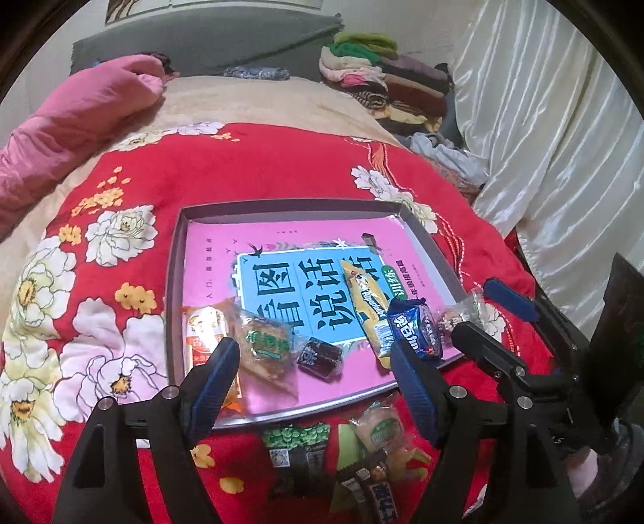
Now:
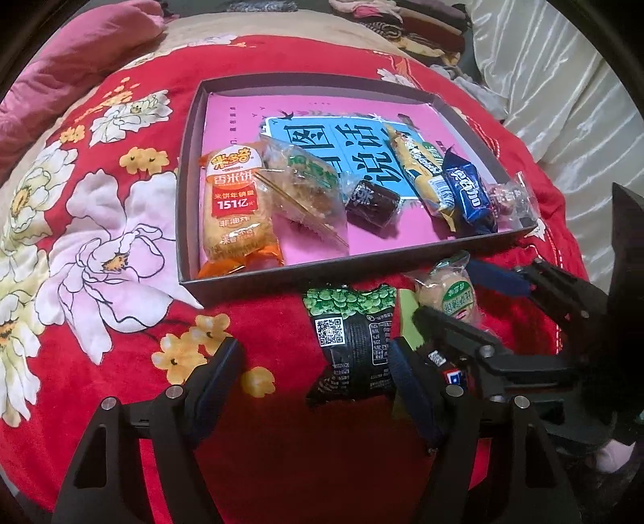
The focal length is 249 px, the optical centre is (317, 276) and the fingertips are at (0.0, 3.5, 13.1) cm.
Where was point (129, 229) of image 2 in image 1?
[128, 354]
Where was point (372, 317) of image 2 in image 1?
[310, 448]
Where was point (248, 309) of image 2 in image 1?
[222, 441]
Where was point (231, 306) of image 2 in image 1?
[210, 438]
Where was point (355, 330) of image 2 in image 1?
[296, 458]
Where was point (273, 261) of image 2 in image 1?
[238, 414]
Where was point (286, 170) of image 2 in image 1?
[245, 345]
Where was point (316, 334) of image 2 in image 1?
[270, 459]
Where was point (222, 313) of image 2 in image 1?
[204, 444]
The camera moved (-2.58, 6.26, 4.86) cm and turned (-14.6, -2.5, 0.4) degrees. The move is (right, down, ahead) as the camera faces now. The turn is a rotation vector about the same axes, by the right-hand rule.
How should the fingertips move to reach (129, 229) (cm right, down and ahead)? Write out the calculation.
Match in image 1: (128, 354)
Lens distortion: too large to triangulate
Depth ≈ 14.2 cm
Right of the camera ≈ -13.7 cm
Down from the camera ≈ -3.4 cm
Offset = (right, down, depth) - fingertips = (-13.7, -3.4, 14.2) - (0.0, 3.5, 13.1) = (-13.7, -6.9, 1.1) cm
If I closed now, would that point be between the fingertips? no
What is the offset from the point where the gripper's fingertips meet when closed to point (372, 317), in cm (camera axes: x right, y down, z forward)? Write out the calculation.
Match in image 1: (310, 448)
Lens distortion: too large to triangulate
Depth ≈ 11.9 cm
Right of the camera = (x - centre x) · depth / focal length = (372 - 317) · 11.9 / 249 = 2.6 cm
Down from the camera = (y - centre y) · depth / focal length = (317 - 276) · 11.9 / 249 = 2.0 cm
Offset = (right, down, depth) - fingertips = (2.6, 2.0, 11.9) - (0.0, 3.5, 13.1) = (2.6, -1.5, -1.2) cm
If I closed now, would that point be between the fingertips? maybe
